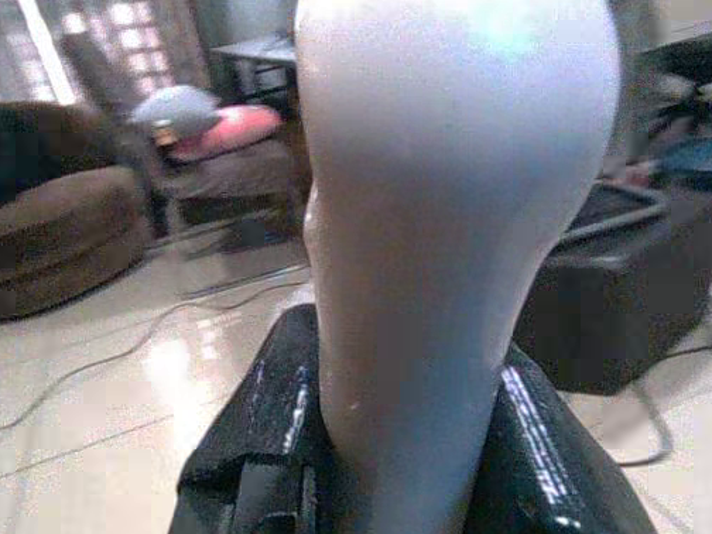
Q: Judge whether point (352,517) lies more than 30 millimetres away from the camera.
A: Yes
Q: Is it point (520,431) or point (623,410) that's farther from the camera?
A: Point (623,410)
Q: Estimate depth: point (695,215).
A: 1083 millimetres
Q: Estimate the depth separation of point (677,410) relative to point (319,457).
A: 978 millimetres
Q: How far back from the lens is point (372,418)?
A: 61 millimetres
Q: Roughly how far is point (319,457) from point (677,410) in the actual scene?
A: 1163 millimetres
